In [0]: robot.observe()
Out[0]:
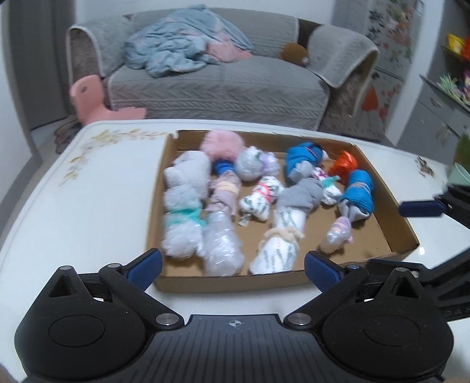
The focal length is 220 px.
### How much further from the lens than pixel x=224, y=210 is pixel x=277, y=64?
93.4 cm

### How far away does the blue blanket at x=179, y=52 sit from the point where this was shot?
96.5 cm

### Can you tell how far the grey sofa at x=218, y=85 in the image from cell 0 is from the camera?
99.7 cm

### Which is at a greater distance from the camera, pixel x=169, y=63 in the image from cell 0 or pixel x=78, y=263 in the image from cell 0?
Pixel x=169, y=63 in the image from cell 0

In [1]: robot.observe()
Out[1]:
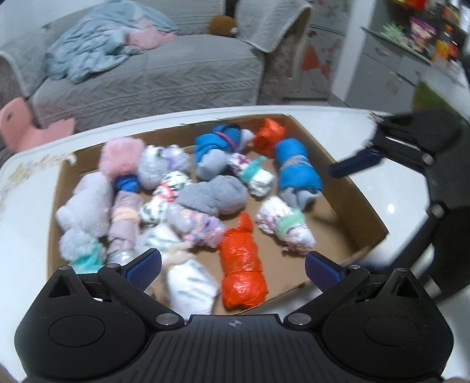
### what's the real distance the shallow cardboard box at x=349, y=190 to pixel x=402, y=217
14.1 cm

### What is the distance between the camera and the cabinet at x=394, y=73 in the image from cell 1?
92.9 cm

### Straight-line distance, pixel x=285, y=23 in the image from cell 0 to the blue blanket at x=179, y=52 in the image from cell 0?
82.2 cm

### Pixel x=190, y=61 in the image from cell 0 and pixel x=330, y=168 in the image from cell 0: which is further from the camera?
Pixel x=190, y=61 in the image from cell 0

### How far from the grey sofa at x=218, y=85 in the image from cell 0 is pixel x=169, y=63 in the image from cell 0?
26.5 cm

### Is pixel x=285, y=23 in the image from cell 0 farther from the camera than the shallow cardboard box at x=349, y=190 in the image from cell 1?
Yes

